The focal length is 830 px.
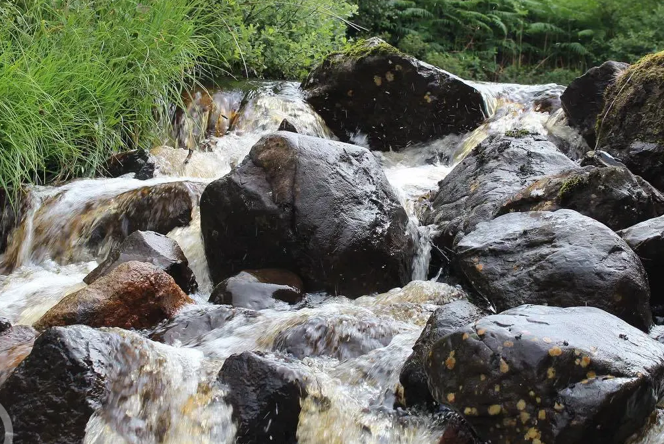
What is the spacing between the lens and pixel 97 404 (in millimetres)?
3268

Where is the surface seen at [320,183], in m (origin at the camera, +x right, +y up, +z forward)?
(-0.07, 0.24, 5.18)

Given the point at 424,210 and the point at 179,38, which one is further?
the point at 179,38

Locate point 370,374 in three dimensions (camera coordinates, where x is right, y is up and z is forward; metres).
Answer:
(0.18, -0.70, 3.84)

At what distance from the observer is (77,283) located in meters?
5.30

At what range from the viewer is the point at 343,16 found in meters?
10.1

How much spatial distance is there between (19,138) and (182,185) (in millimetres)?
1254

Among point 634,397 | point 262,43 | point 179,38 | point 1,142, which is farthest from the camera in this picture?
point 262,43

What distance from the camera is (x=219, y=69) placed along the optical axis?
8387mm

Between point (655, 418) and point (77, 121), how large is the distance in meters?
4.95

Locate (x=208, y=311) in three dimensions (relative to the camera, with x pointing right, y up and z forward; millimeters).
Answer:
(-654, -475, 4449)

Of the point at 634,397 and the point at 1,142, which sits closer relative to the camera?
the point at 634,397

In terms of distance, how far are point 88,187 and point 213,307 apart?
222 centimetres

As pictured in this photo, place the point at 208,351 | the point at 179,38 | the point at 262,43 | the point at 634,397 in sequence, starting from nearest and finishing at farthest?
the point at 634,397 → the point at 208,351 → the point at 179,38 → the point at 262,43

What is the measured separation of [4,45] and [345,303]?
3476mm

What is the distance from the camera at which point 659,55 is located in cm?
703

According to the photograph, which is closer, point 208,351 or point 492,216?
point 208,351

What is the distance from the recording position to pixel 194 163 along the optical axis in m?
7.19

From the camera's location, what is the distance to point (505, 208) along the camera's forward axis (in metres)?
5.27

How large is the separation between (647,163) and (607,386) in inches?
163

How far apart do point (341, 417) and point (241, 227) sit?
6.26 ft

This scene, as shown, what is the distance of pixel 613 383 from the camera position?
2951 mm

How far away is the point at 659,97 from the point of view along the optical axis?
22.1 ft
